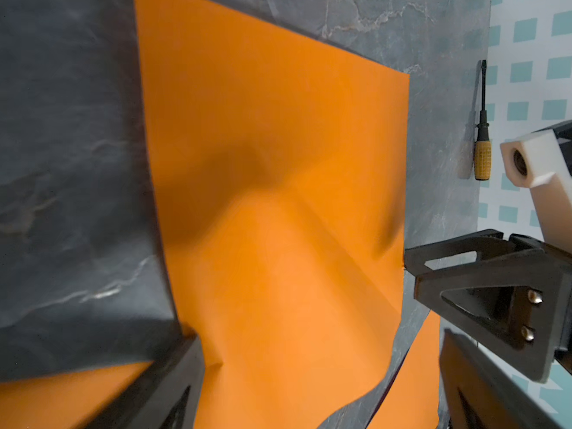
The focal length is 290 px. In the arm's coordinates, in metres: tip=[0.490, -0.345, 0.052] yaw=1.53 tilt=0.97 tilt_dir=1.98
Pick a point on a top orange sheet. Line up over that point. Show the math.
Top orange sheet: pixel (275, 118)
Where the gripper would land: (247, 320)
Gap right in the picture ≈ 0.014 m
Gap up in the picture ≈ 0.076 m
Picture right, in the arm's axes = (cos(yaw), sin(yaw)) = (cos(1.53), sin(1.53)) = (0.041, 0.999)
Picture up, in the arm's axes = (-sin(yaw), cos(yaw)) = (-0.999, 0.041)
Move = gap right × picture right + gap up × picture up = 0.014 × (0.041, 0.999) + 0.076 × (-0.999, 0.041) = (-0.075, 0.017) m
New position = tip + move = (0.490, -0.345) + (-0.075, 0.017) = (0.415, -0.328) m
Length of the move = √((-0.075)² + 0.017²) = 0.077 m
Already lined up (within 0.02 m)? 0.077 ≥ 0.02, so no
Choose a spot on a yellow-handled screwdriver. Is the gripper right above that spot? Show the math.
Yellow-handled screwdriver: pixel (482, 141)
Where the gripper would land: (247, 320)
Gap right in the picture ≈ 0.421 m
Gap up in the picture ≈ 0.081 m
Picture right, in the arm's axes = (cos(yaw), sin(yaw)) = (cos(1.53), sin(1.53)) = (0.041, 0.999)
Picture up, in the arm's axes = (-sin(yaw), cos(yaw)) = (-0.999, 0.041)
Move = gap right × picture right + gap up × picture up = 0.421 × (0.041, 0.999) + 0.081 × (-0.999, 0.041) = (-0.064, 0.424) m
New position = tip + move = (0.490, -0.345) + (-0.064, 0.424) = (0.426, 0.079) m
Length of the move = √((-0.064)² + 0.424²) = 0.429 m
Lined up (within 0.02 m)? 0.429 ≥ 0.02, so no
